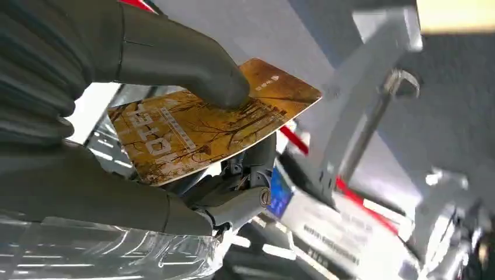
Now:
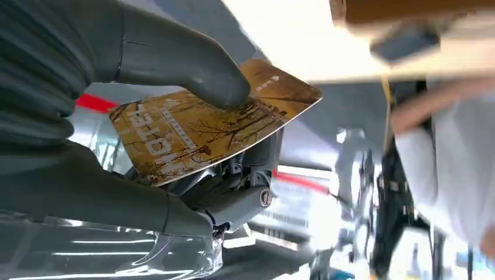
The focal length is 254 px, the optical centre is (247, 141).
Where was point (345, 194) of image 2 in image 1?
[420, 244]
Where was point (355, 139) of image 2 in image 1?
[453, 186]
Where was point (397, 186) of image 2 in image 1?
out of view
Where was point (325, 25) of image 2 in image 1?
out of view
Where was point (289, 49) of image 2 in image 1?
out of view
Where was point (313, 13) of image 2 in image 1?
out of view
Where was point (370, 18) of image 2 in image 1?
out of view
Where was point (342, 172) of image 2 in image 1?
[421, 219]
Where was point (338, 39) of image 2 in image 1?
out of view
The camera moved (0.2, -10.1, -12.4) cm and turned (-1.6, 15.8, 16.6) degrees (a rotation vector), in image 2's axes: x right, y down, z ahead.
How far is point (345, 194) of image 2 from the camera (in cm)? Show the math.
Match in image 1: (420, 244)
Lens distortion: small
With the camera's turn undone = (420, 244) rotated by (1.6, -15.8, -16.6) degrees = (349, 186)
Shift in y = 186 − 194 = -8 px, too small to triangulate
Depth ≈ 321.3 cm
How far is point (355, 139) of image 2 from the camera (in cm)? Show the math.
Match in image 1: (453, 186)
Lens distortion: small
With the camera's turn undone = (453, 186) rotated by (1.6, -15.8, -16.6) degrees = (359, 130)
Shift in y = 130 − 139 = -9 px, too small to triangulate
Depth ≈ 336.4 cm
